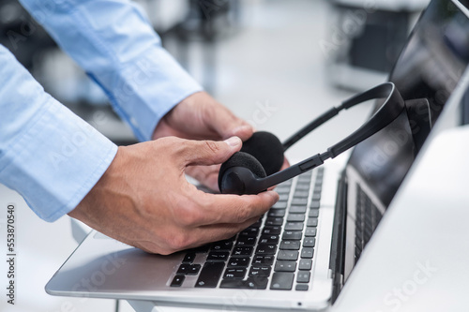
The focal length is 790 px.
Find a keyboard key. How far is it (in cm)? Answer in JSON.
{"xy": [245, 283], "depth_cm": 61.9}
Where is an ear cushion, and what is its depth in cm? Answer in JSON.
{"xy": [242, 163], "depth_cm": 71.2}
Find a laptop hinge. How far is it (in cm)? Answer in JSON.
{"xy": [339, 239], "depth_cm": 69.1}
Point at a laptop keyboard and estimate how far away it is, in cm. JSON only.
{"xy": [264, 246], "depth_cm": 68.1}
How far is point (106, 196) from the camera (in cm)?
65.8
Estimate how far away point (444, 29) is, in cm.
75.0
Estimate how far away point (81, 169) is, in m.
0.651
